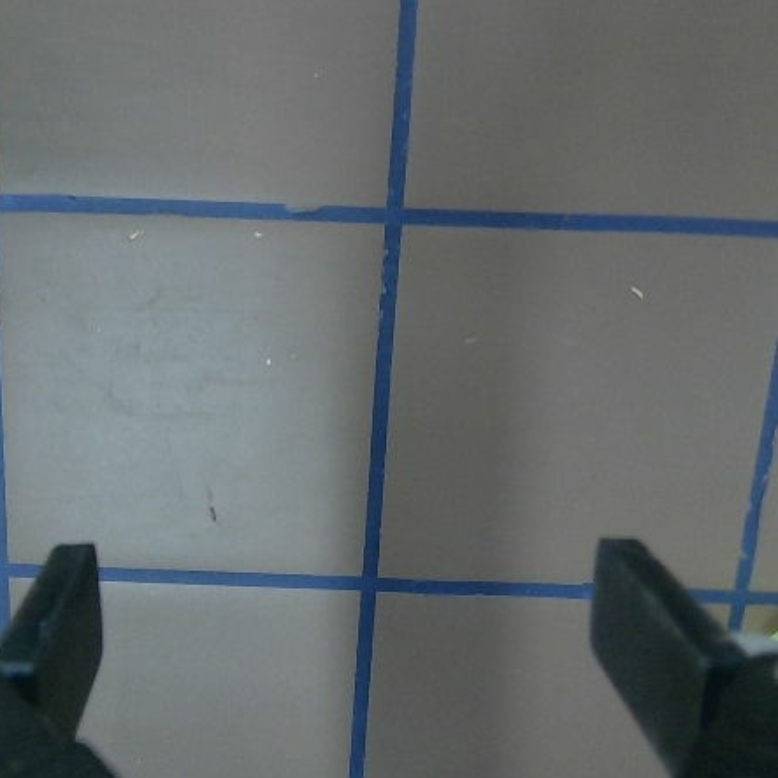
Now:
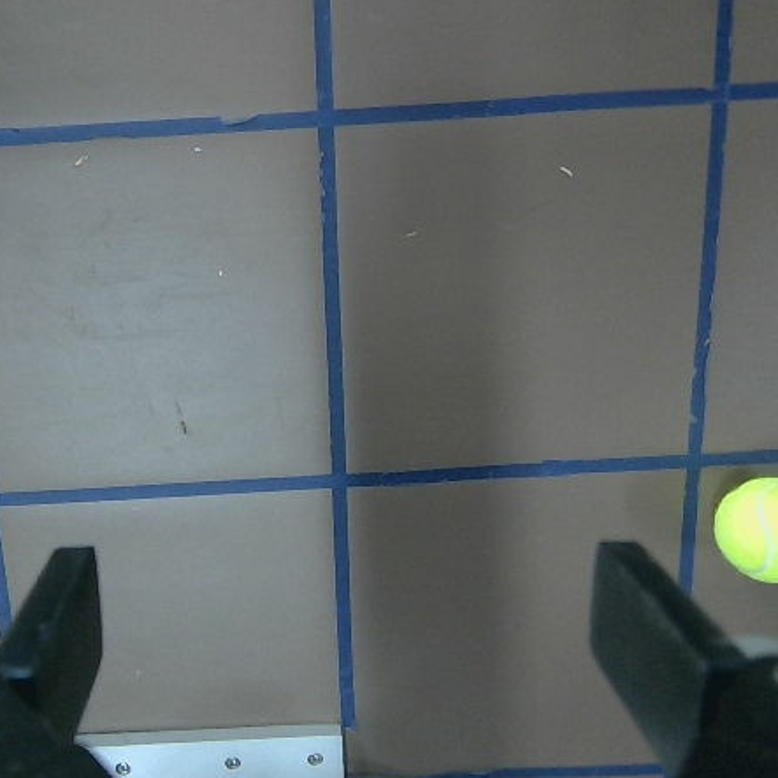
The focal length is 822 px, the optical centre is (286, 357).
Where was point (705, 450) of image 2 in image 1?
[751, 587]
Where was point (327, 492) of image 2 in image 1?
[355, 594]
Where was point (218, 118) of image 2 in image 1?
[283, 205]
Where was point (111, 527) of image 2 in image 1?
[126, 609]
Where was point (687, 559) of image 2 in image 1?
hidden
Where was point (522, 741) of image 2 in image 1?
out of view
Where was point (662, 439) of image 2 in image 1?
[709, 573]
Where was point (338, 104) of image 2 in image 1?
[408, 203]
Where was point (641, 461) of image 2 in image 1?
hidden
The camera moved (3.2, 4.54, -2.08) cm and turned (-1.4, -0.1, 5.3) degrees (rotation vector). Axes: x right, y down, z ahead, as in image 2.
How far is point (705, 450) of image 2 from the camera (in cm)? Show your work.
Same point in image 1: (751, 587)
Lens distortion: small
Corrected for the turn = (751, 587) rotated by (1.4, 0.1, -5.3) degrees = (768, 522)
Disparity in y = 522 - 450 = 72 px
Pixels from centre = 522 - 357 = 165 px
Depth = (focal length * move down - pixels from centre * move ahead) / disparity = (822 * 4.54 - 165 * (-2.08)) / 72 = (3731.88 - (-343.2)) / 72 = 4075.08 / 72 = 56.6 cm
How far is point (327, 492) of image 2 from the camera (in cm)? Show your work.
Same point in image 1: (355, 594)
Lens distortion: small
Corrected for the turn = (355, 594) rotated by (1.4, 0.1, -5.3) degrees = (377, 565)
Disparity in y = 565 - 492 = 73 px
Pixels from centre = 565 - 357 = 208 px
Depth = (focal length * move down - pixels from centre * move ahead) / disparity = (822 * 4.54 - 208 * (-2.08)) / 73 = (3731.88 - (-432.64)) / 73 = 4164.52 / 73 = 57.0 cm
